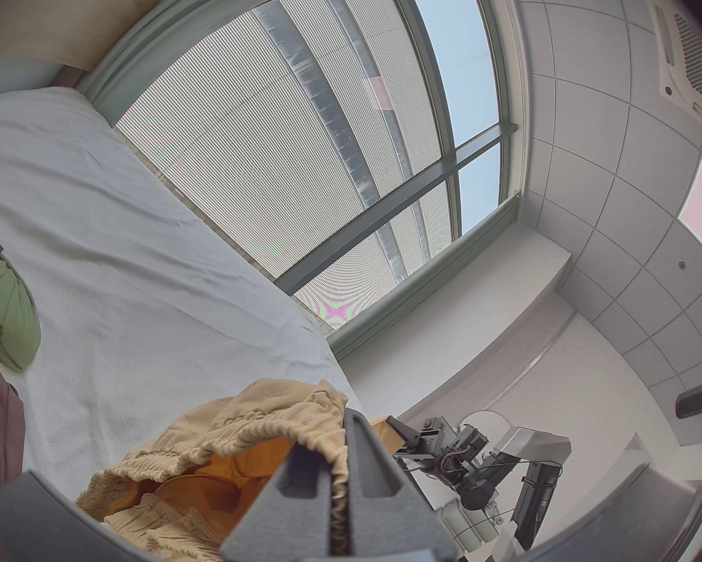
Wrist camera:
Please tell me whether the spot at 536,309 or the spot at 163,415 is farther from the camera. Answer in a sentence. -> The spot at 536,309 is deeper.
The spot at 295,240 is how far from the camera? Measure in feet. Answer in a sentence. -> It's roughly 4.8 feet from the lens.
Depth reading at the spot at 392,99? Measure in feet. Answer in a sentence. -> It's about 3.9 feet away.
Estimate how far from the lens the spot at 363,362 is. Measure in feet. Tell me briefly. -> 7.1 feet from the camera.
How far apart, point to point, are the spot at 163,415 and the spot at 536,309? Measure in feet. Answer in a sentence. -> It comes to 11.5 feet.
